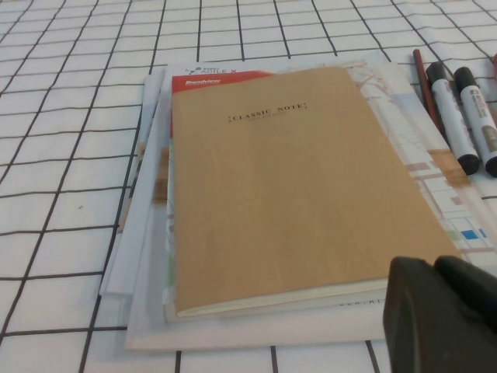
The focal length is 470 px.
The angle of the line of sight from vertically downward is 50 degrees.
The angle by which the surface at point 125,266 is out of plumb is 87 degrees.
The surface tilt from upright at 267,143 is 88 degrees.
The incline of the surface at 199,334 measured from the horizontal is 12 degrees.
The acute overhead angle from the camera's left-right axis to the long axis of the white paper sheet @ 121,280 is 89 degrees.
